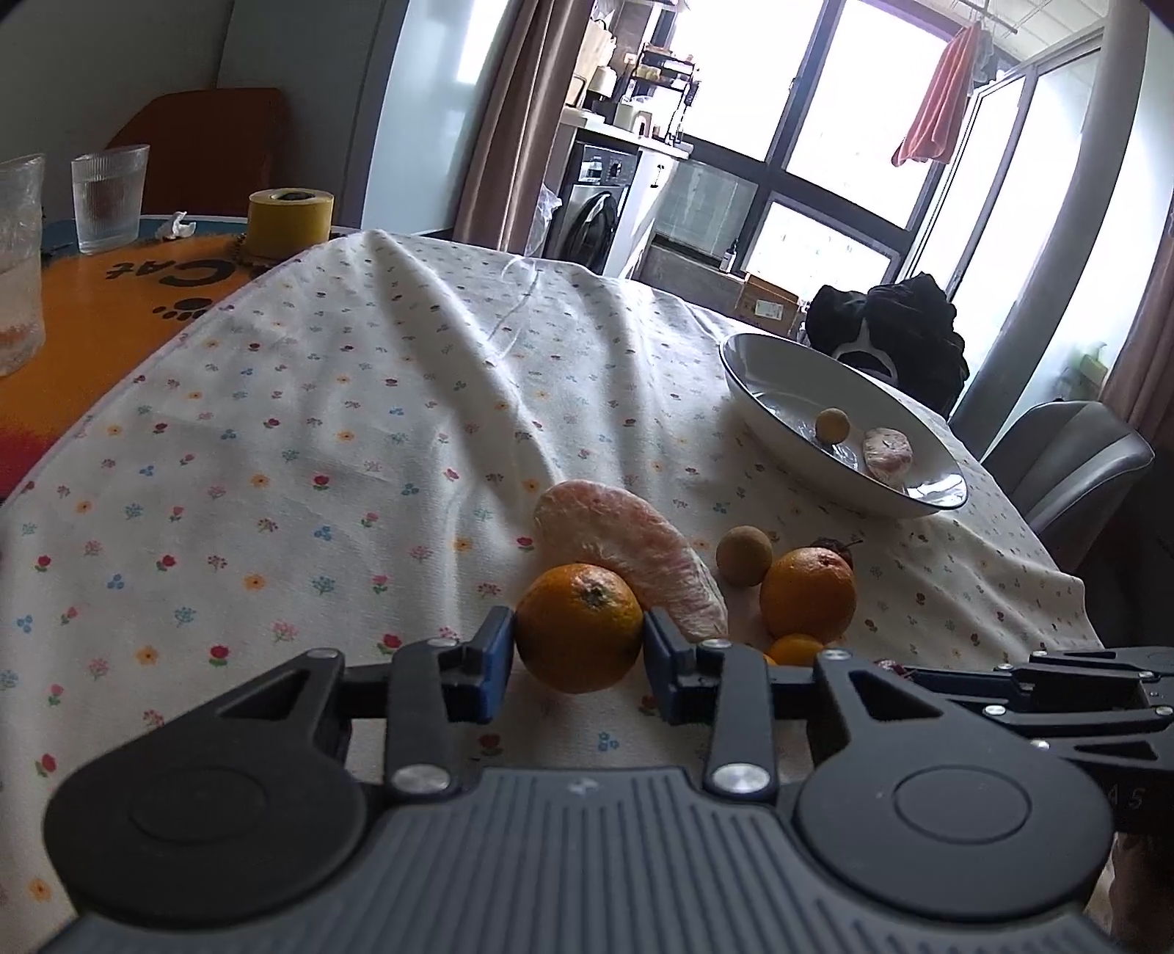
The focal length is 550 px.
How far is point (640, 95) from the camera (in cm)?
228.7
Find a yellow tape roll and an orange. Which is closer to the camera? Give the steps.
Yellow tape roll: at (287, 220), depth ≈ 36.8 cm
Orange: at (577, 621), depth ≈ 13.3 cm
Compare the depths: 13.3 < 36.8
Closer to the camera: orange
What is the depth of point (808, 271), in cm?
254.3
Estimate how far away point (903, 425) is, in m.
0.39
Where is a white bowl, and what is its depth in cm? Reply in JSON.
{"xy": [780, 382], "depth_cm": 40.1}
